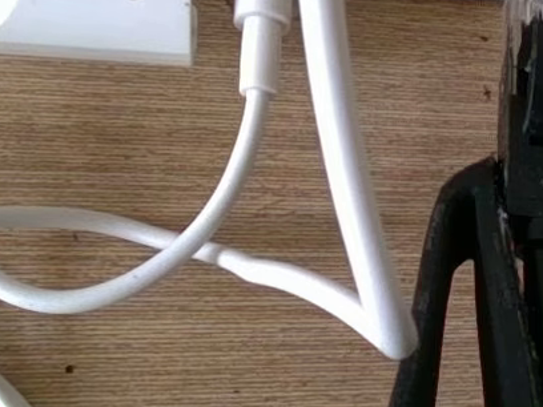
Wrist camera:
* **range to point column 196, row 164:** 15.4 cm
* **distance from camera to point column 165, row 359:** 14.5 cm
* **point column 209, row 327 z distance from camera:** 14.7 cm
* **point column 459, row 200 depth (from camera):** 11.4 cm
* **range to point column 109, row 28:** 13.1 cm
